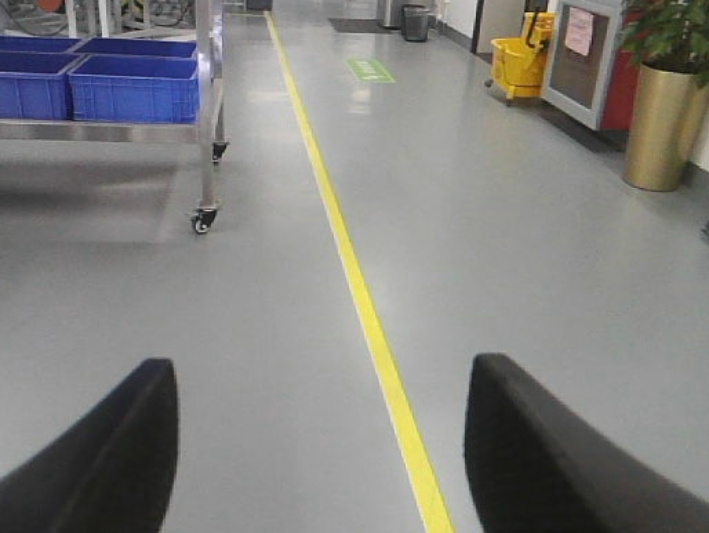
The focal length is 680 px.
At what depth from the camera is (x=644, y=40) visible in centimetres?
300.2

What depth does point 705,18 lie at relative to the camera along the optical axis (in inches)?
107.72

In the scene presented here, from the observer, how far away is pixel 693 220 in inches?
113.79

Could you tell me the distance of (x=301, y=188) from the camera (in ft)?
9.339

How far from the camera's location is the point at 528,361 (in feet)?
6.257

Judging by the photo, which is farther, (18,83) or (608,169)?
(608,169)

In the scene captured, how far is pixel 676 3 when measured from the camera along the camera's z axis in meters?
2.854

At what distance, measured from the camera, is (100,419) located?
0.307 ft

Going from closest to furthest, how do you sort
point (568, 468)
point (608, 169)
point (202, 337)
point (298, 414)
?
point (568, 468) → point (298, 414) → point (202, 337) → point (608, 169)

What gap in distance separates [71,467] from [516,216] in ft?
9.165

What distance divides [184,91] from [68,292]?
747mm

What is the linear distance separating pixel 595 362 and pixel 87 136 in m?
1.690

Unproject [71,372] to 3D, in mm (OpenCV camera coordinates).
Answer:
(-705, 262, 1694)

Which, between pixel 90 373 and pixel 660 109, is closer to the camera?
pixel 90 373

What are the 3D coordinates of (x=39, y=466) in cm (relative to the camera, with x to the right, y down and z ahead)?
(-3.8, 2.4, 8.3)

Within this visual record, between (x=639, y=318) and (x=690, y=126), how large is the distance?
1264 mm

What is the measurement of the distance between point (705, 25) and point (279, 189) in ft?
6.006

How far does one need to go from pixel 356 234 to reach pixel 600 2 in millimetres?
1929

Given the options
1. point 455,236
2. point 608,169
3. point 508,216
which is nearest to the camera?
point 455,236

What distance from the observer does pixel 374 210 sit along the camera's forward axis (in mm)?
2707

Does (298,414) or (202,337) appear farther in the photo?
(202,337)

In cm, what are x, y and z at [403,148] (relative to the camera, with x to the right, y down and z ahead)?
(24.8, -59.5, 341.6)

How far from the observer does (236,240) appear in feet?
7.792
